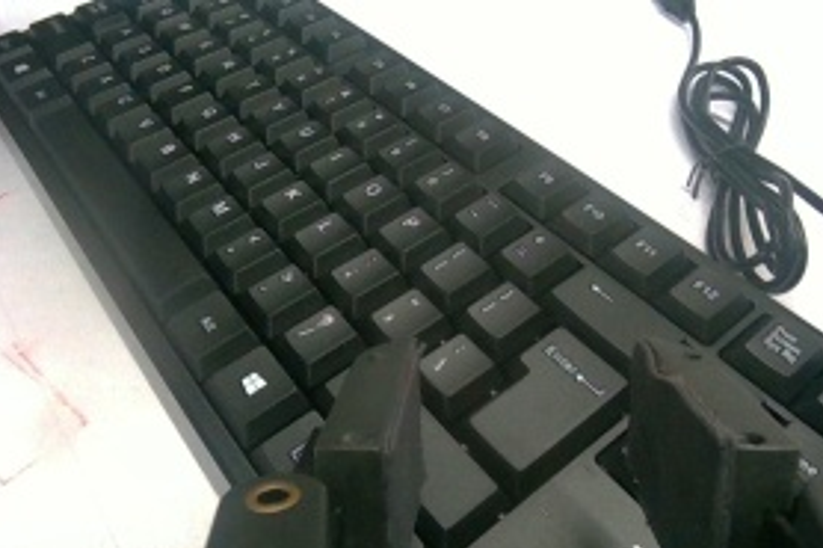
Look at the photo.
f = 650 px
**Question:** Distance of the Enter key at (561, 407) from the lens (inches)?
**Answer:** around 5.5in

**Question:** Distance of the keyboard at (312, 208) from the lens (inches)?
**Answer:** around 7.2in

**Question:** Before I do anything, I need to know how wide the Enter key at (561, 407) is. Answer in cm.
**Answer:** around 2.0cm

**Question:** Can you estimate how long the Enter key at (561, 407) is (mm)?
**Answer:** around 35mm

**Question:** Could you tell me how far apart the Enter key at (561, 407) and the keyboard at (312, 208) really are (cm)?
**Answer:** around 9.4cm

